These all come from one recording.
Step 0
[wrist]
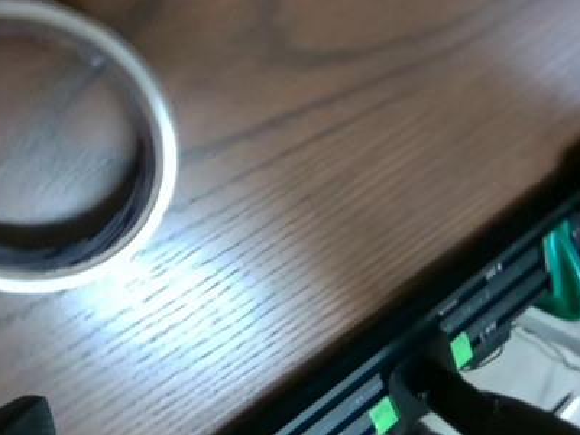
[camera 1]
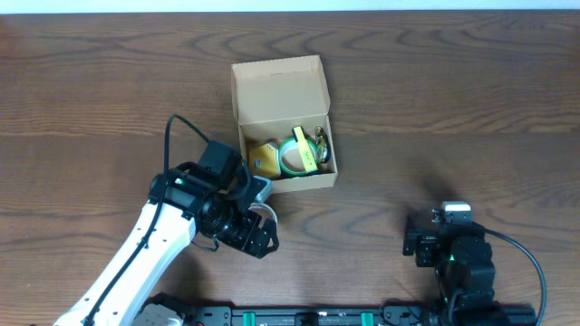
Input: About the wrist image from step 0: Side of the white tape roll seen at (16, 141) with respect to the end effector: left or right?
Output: left
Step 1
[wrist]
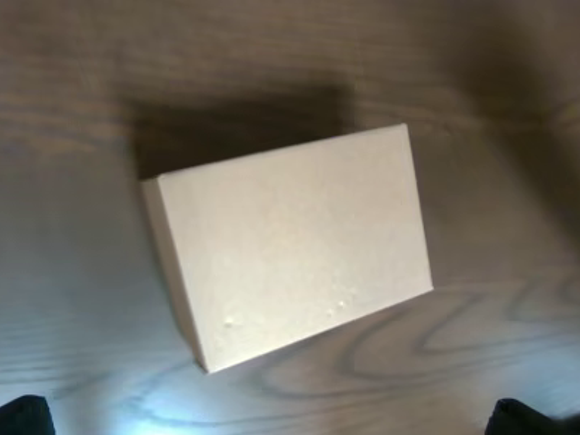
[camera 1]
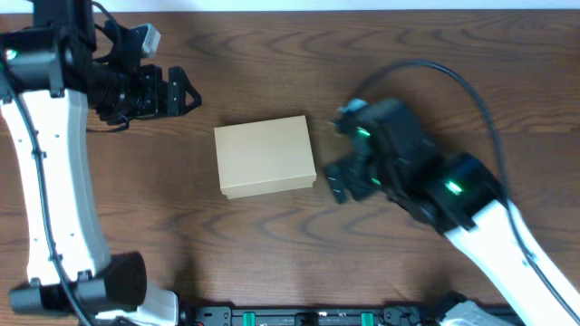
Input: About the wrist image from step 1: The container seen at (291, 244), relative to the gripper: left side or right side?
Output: right
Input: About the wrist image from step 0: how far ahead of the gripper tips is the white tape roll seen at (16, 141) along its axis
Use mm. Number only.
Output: 93
